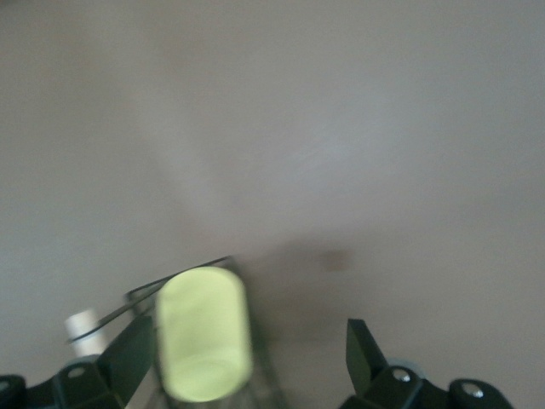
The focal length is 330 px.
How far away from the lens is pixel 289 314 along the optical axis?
377 mm

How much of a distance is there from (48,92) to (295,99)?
29.9 cm

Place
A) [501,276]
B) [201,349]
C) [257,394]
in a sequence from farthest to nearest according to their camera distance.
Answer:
[257,394] → [501,276] → [201,349]

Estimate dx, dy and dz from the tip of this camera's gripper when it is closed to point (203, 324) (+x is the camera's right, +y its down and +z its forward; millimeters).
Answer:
(-32, 12, 35)

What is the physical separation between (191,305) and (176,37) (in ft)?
1.04

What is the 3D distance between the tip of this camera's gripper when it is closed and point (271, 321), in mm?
228

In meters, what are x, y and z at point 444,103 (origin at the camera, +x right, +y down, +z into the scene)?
(0.183, -0.111, 0.354)

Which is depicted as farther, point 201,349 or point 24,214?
point 24,214

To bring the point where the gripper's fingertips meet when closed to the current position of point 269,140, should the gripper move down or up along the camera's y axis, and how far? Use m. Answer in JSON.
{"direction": "up", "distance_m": 0.134}

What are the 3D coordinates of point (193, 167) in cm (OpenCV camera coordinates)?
(-9.4, -4.4, 38.2)

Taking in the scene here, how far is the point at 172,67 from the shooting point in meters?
0.38

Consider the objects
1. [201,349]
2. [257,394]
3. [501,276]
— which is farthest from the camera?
[257,394]

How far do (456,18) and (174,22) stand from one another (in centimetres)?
31.3

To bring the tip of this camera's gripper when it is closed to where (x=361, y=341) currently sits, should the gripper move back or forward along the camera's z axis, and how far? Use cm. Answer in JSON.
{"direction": "back", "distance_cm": 3.8}

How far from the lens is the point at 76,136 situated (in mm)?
394

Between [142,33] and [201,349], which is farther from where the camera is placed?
[142,33]

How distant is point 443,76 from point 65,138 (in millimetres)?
442

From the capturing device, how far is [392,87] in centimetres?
35.9

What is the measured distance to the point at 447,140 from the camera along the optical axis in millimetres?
355

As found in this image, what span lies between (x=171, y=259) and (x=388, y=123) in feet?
0.96

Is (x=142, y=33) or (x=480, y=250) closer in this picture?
(x=480, y=250)

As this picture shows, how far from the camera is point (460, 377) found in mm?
361

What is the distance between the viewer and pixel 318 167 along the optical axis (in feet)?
1.21

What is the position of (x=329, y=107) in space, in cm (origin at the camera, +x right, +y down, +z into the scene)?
(6.1, -10.9, 36.6)

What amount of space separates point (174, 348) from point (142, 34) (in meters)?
0.36

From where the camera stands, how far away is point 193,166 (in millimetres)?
382

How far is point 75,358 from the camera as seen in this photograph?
1.313ft
